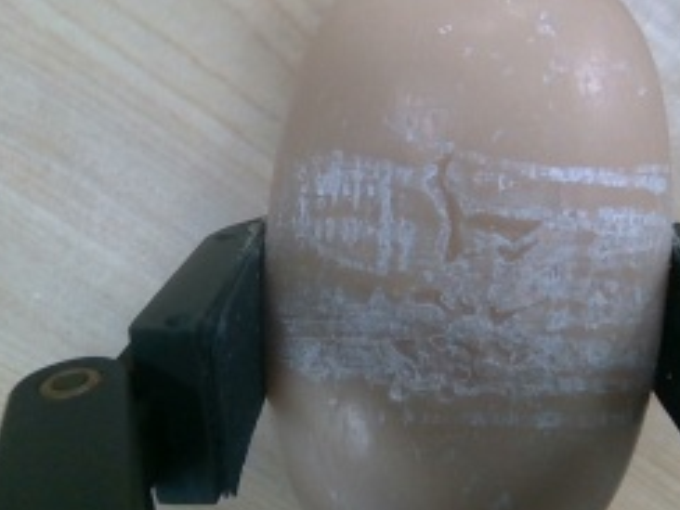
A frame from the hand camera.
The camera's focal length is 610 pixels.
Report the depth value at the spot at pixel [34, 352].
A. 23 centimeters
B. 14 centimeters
B
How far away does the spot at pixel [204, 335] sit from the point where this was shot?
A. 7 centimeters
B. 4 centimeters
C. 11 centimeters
A
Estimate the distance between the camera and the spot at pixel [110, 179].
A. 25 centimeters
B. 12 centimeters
B
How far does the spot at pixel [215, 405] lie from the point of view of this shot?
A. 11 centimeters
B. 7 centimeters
B
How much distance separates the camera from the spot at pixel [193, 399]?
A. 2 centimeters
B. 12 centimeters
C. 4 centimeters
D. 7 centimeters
D
